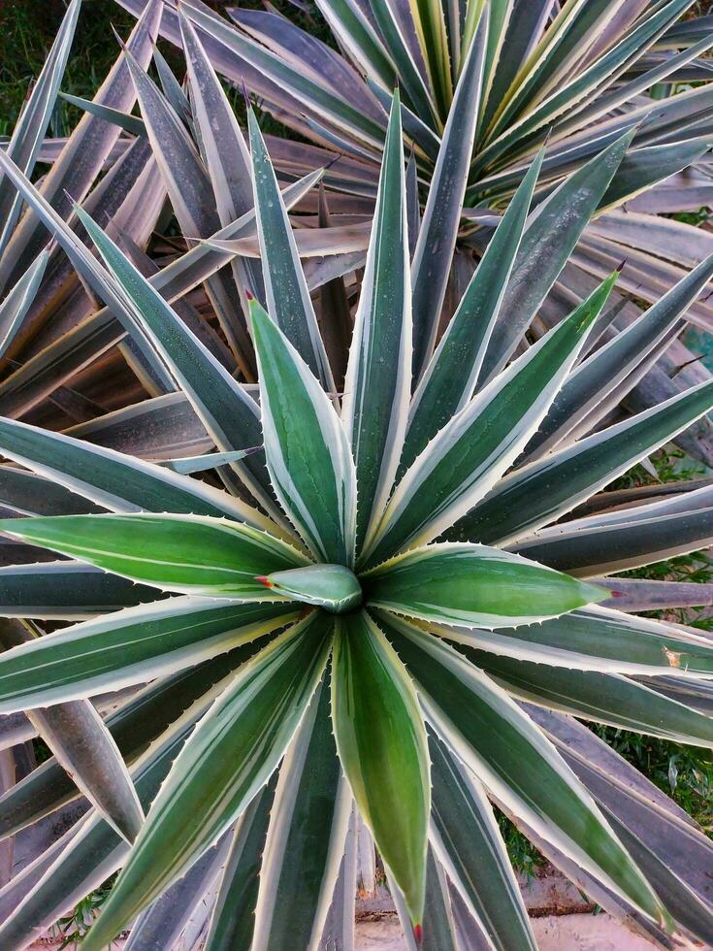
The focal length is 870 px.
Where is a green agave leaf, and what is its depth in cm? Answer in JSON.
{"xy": [380, 343], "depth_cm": 81.4}
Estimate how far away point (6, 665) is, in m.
0.682
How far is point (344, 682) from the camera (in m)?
0.700
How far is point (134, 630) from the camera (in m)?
0.723
